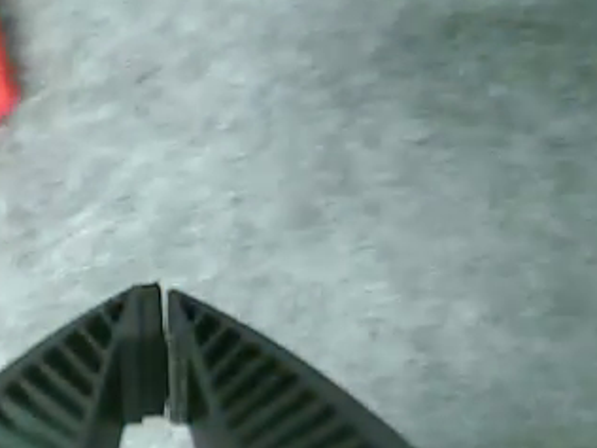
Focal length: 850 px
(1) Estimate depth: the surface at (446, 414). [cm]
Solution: 25.6 centimetres
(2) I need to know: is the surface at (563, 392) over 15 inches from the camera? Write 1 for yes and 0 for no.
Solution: 0
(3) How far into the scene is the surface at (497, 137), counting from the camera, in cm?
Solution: 25.3 centimetres
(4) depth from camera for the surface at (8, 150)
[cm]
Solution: 25.3 centimetres
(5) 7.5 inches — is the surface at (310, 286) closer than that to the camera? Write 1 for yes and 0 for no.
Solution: 0
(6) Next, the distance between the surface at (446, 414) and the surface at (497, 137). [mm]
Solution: 81 millimetres
